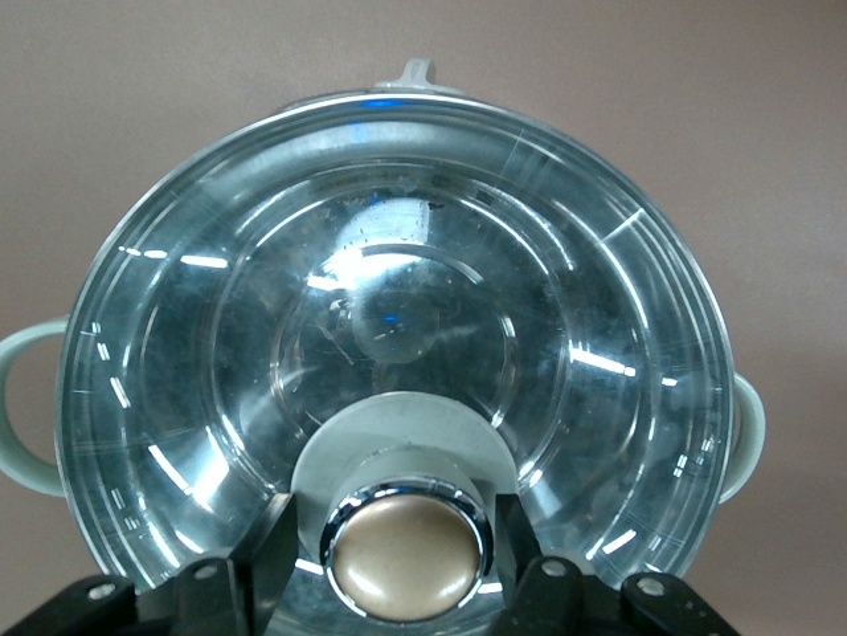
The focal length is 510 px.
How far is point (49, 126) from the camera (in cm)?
27.7
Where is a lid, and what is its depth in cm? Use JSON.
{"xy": [368, 244], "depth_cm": 18.6}
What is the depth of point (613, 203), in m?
0.17
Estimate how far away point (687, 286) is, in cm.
17.0
